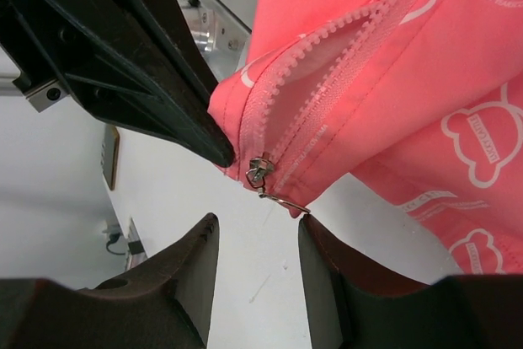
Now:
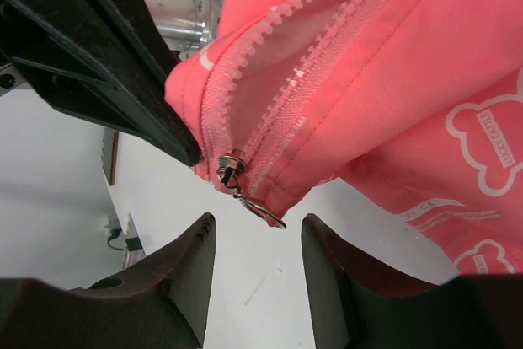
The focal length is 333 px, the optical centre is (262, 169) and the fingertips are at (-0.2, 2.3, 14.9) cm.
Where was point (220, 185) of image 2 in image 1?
[248, 183]
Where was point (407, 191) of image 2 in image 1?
[408, 185]
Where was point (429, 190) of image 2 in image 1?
[427, 183]
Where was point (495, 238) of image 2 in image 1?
[485, 227]
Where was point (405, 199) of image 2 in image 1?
[406, 191]
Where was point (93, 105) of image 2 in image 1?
[129, 114]
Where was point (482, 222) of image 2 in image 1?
[473, 211]
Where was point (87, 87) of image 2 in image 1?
[124, 98]
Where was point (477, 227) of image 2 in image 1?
[469, 216]
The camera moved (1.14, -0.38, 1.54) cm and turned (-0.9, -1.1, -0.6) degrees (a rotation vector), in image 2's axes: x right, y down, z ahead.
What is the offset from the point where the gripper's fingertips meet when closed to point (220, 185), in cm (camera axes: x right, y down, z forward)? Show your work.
Same point in image 1: (248, 183)
Lens distortion: small
Corrected for the turn = (248, 183) rotated by (0.9, 1.1, 0.6) degrees = (254, 178)
Disparity in x = 254 − 220 = 34 px
Pixels from centre = 254 − 262 = -8 px
Depth = (focal length × move right − pixels from centre × move ahead) ÷ disparity = (333 × 1.14 − (-8) × 1.54) ÷ 34 = (379.62 − (-12.32)) ÷ 34 = 391.94 ÷ 34 = 11.5 cm
Right of the camera = (x − centre x) × depth ÷ focal length = (220 − 262) × 11.5 ÷ 333 = -1.5 cm
Down from the camera = (y − centre y) × depth ÷ focal length = (185 − 169) × 11.5 ÷ 333 = 0.6 cm
Offset = (right, down, depth) − fingertips = (-1.5, 0.6, 11.5) − (-0.2, 2.3, 14.9) = (-1.3, -1.7, -3.4) cm
If I closed now, would that point be between the fingertips? no
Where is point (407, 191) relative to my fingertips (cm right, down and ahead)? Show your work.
Same point in image 1: (408, 185)
Lens distortion: small
Corrected for the turn = (408, 185) rotated by (0.9, 1.1, 0.6) degrees = (415, 181)
Disparity in y = 181 − 191 = -10 px
Pixels from centre = 181 − 169 = 12 px
Depth = (focal length × move down − pixels from centre × move ahead) ÷ disparity = (333 × (-0.38) − 12 × 1.54) ÷ (-10) = (-126.54 − 18.48) ÷ (-10) = -145.02 ÷ (-10) = 14.5 cm
Right of the camera = (x − centre x) × depth ÷ focal length = (407 − 262) × 14.5 ÷ 333 = 6.3 cm
Down from the camera = (y − centre y) × depth ÷ focal length = (191 − 169) × 14.5 ÷ 333 = 1.0 cm
Offset = (right, down, depth) − fingertips = (6.3, 1.0, 14.5) − (-0.2, 2.3, 14.9) = (6.5, -1.3, -0.4) cm
If I closed now, would that point be between the fingertips? no
